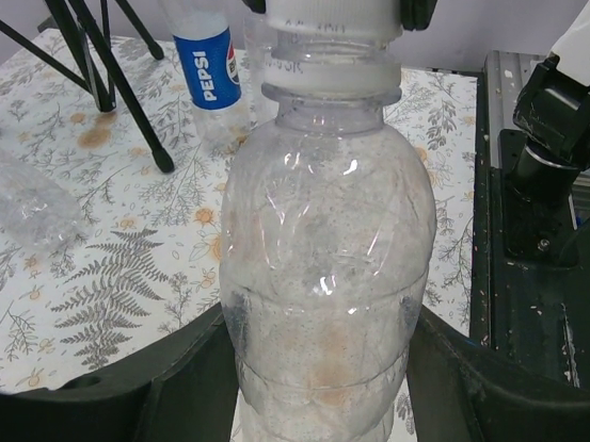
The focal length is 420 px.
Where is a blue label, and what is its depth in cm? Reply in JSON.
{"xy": [207, 60], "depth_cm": 40.6}
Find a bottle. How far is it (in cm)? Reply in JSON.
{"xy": [329, 215], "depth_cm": 9.4}
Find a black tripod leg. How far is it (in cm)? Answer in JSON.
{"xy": [162, 161], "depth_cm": 47.5}
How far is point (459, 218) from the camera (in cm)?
44.4
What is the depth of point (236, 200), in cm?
10.3
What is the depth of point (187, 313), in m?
0.377
